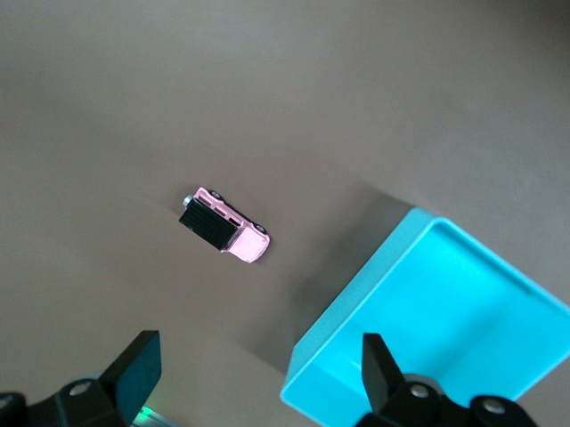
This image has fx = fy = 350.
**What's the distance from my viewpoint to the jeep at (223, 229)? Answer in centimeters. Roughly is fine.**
46

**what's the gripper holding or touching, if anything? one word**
nothing

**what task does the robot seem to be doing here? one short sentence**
It looks like it's about to pick up the toy car and put it in the blue bin.

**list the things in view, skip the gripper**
toy vehicle, blue bin

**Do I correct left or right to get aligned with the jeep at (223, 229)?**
left

